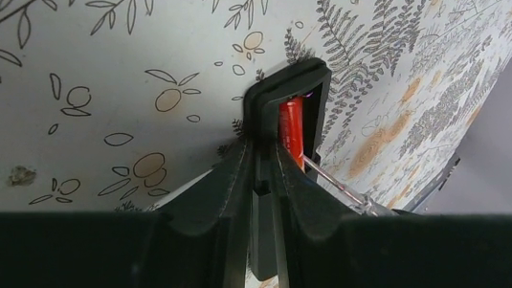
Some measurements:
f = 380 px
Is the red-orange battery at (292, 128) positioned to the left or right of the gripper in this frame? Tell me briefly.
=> To line up with the red-orange battery at (292, 128), the gripper must shift right.
